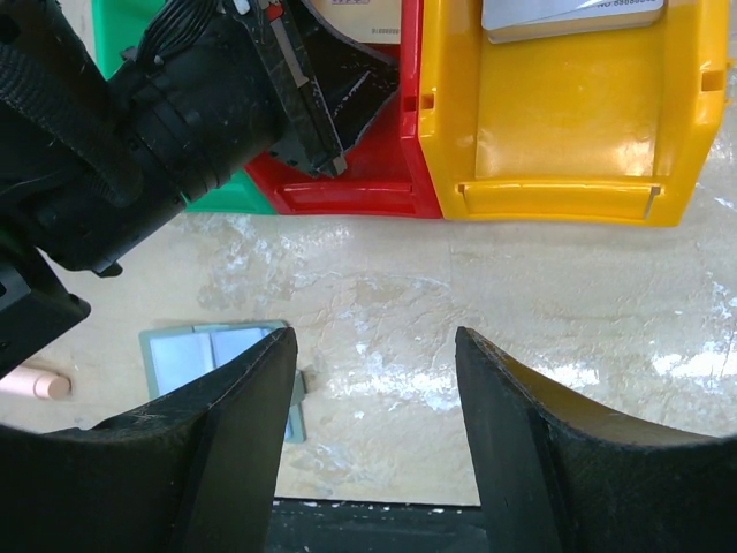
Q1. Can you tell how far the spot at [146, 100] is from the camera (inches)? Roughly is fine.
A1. 7 inches

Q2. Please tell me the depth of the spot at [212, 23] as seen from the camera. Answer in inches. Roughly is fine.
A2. 7 inches

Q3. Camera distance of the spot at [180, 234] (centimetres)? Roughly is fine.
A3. 41 centimetres

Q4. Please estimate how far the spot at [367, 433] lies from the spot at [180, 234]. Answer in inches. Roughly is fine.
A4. 9 inches

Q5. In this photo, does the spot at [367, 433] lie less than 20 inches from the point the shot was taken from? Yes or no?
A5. yes

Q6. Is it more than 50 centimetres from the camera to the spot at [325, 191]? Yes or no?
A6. no

